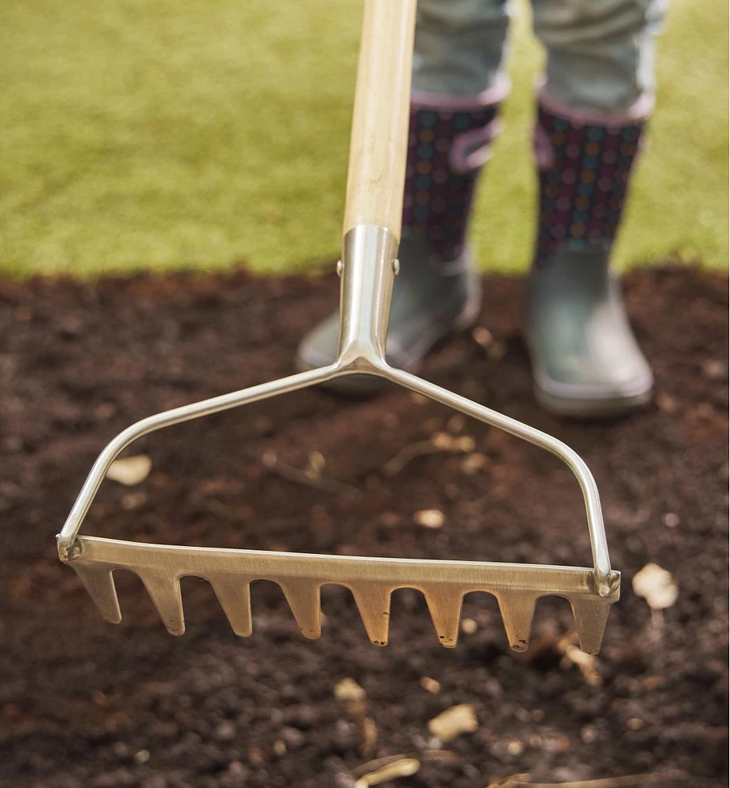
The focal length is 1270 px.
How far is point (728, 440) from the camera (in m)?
0.840
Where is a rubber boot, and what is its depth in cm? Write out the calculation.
Location: (582, 272)
Endpoints: (577, 120), (587, 416)
Size in the image = √((587 − 577)² + (416 − 120)²) = 296 px
Real size ≈ 20.3 cm
Depth = focal length × real size ÷ size in the image = 1270 × 20.3 ÷ 296 = 87.1 cm
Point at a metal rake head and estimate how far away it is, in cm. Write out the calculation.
Location: (345, 572)
Endpoints: (77, 501), (601, 517)
Size in the image = √((601 − 77)² + (517 − 501)²) = 524 px
Real size ≈ 23.3 cm
Depth = focal length × real size ÷ size in the image = 1270 × 23.3 ÷ 524 = 56.5 cm
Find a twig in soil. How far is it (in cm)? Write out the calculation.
Location: (307, 476)
Endpoints: (261, 459), (360, 494)
Size in the image = √((360 − 261)² + (494 − 459)²) = 105 px
Real size ≈ 6.8 cm
Depth = focal length × real size ÷ size in the image = 1270 × 6.8 ÷ 105 = 82.2 cm
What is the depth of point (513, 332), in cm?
94.0
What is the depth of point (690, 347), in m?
0.914
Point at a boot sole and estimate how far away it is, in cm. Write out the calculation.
Location: (591, 405)
Endpoints: (538, 403), (648, 403)
Size in the image = 648 − 538 = 110 px
Real size ≈ 7.5 cm
Depth = focal length × real size ÷ size in the image = 1270 × 7.5 ÷ 110 = 86.6 cm
